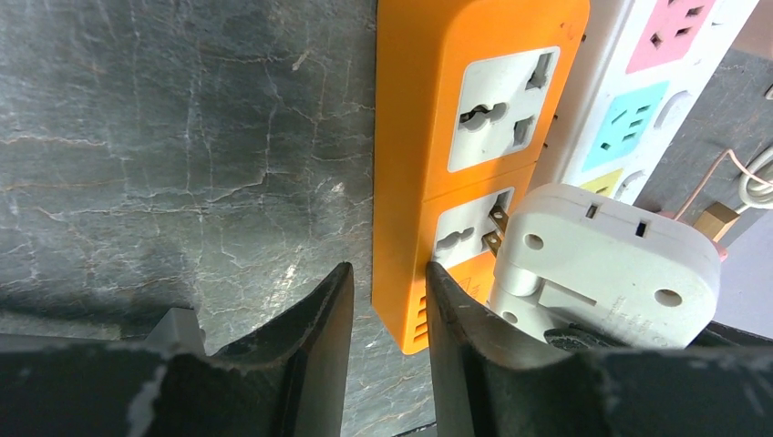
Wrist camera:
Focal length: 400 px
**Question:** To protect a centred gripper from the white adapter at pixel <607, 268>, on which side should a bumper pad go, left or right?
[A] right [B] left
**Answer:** A

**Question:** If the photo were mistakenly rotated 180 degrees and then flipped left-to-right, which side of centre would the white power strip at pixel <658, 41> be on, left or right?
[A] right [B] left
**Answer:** A

